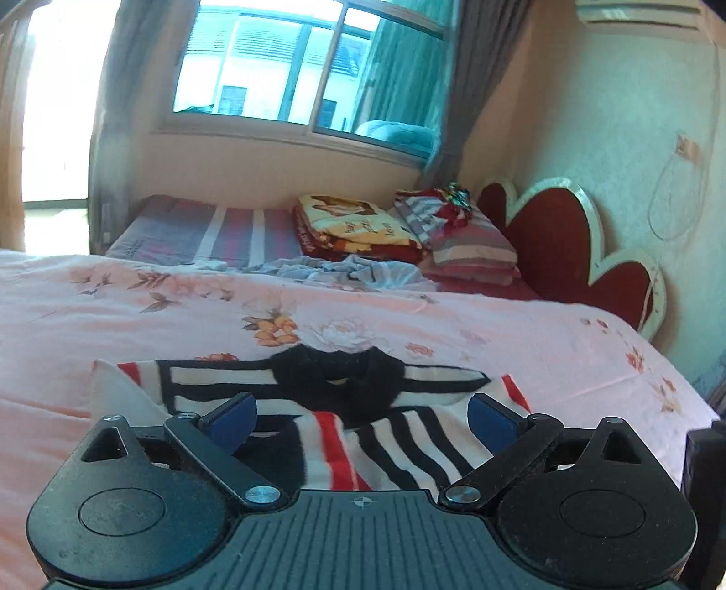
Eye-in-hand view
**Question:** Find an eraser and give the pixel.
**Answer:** I don't see an eraser.

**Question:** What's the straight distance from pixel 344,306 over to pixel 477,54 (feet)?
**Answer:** 6.5 feet

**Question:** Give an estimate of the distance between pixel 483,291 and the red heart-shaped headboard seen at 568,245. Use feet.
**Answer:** 1.7 feet

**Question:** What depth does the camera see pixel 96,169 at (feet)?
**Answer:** 4.2 feet

